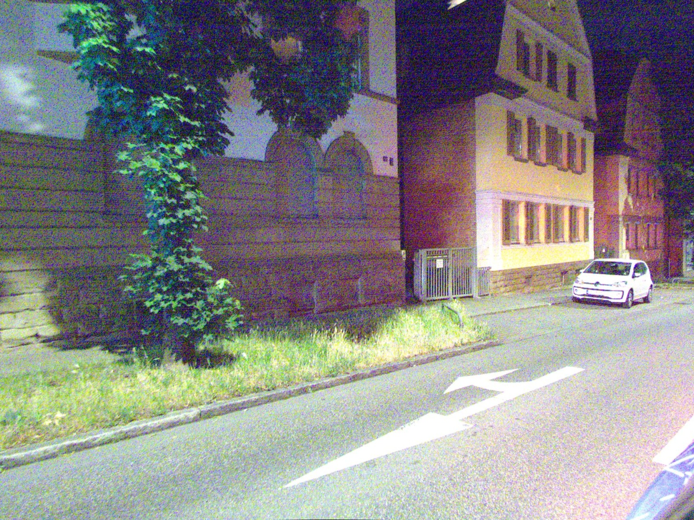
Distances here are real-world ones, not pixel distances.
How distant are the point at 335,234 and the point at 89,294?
17.1ft

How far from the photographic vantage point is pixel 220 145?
4954mm

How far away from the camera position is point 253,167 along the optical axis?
27.9ft

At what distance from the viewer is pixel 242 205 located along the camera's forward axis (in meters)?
8.38

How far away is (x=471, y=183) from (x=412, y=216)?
2.84m

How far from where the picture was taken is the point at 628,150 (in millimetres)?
23403

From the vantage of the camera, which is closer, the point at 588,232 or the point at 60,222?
the point at 60,222

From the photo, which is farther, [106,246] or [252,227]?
[252,227]

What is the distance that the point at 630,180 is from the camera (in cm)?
2442

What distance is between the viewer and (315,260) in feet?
31.5

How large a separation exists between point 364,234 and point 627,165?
2050cm

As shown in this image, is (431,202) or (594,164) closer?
(431,202)

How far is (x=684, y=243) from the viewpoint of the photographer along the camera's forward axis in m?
33.9

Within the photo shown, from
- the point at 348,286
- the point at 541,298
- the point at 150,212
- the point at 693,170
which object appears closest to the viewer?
the point at 150,212

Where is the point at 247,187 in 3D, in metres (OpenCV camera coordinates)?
(-1.97, -1.37, 8.44)

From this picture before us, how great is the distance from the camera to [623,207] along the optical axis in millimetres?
23658

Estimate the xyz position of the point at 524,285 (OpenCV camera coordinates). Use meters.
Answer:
(6.56, 0.92, 16.20)

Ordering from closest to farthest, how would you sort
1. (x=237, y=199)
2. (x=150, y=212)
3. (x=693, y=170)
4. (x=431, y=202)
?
(x=150, y=212), (x=237, y=199), (x=431, y=202), (x=693, y=170)

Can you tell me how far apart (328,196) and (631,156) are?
21917mm

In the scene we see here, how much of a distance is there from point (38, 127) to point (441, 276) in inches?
404

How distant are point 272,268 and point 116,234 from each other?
298 centimetres

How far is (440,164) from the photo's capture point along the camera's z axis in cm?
1626

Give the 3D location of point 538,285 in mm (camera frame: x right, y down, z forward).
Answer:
(7439, 946, 17004)
